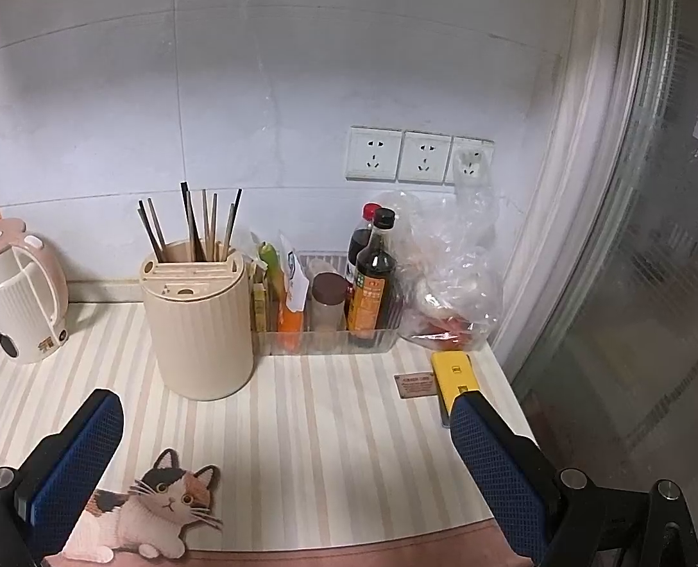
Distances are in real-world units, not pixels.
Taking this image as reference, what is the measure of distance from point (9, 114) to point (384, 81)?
569mm

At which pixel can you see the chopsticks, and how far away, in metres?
(193, 223), 0.489 metres

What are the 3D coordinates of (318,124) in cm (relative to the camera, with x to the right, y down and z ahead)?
(-3.8, -22.2, 53.0)

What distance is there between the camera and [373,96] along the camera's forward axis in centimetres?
51.3

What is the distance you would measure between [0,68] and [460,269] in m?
0.785

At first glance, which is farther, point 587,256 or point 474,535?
point 587,256

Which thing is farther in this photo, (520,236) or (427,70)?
(520,236)

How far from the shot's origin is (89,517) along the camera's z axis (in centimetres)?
34.7

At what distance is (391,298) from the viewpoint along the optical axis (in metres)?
0.631

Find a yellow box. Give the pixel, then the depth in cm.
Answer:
[453, 372], 61.1 cm

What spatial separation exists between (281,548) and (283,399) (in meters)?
0.219

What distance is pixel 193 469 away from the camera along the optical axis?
1.457ft

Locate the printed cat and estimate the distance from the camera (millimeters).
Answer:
(151,512), 382 millimeters

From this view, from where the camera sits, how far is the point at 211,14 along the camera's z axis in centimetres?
40.2

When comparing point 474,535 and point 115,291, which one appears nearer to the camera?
point 474,535

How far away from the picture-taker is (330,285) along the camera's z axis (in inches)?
24.16

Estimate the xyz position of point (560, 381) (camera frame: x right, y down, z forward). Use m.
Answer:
(0.390, 0.176, 0.642)

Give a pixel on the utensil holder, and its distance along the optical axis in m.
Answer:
(198,328), 0.442 m

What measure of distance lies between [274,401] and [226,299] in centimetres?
18.2

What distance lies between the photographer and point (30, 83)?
38.5 centimetres

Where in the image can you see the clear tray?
[333, 341]

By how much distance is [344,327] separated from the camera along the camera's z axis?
63.6 cm
